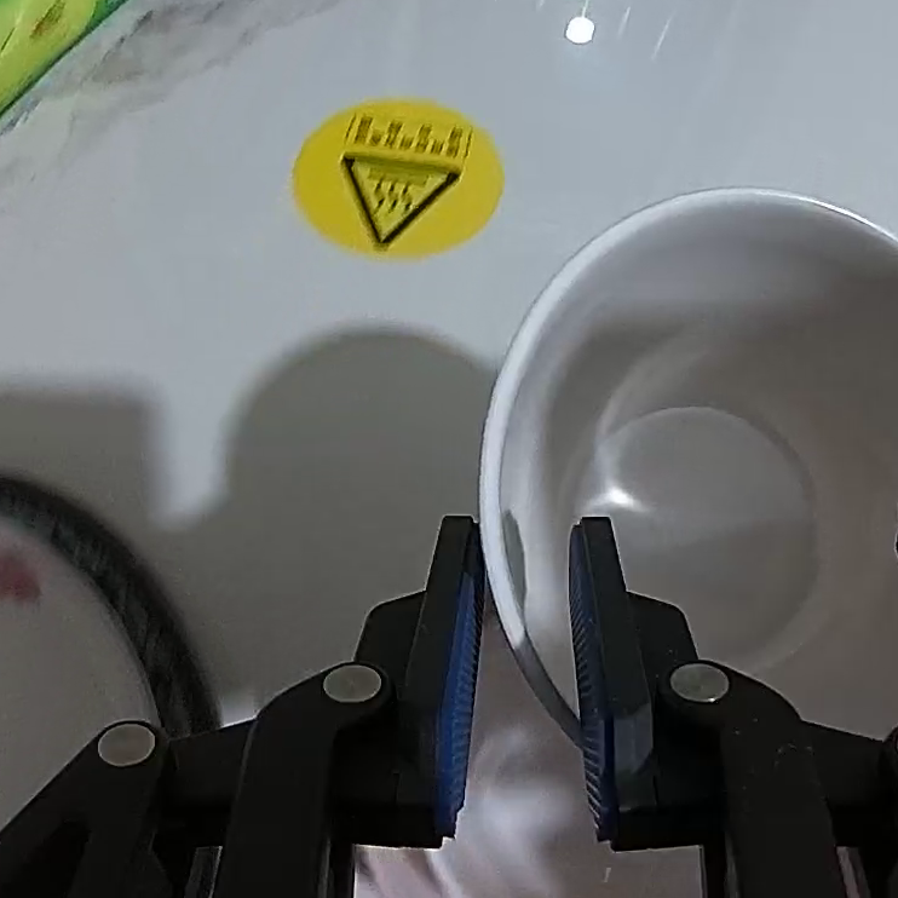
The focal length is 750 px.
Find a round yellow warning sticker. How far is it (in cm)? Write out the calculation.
Pixel: (396, 179)
Endpoints: (292, 179), (502, 179)
Size in the image = 502 - 292 = 210 px
Actual size: about 9.9 cm
Distance = focal length * actual size / size in the image = 750 * 9.9 / 210 = 35.4 cm
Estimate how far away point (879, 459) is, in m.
0.161
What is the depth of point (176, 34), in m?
0.363
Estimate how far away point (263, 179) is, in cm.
32.4
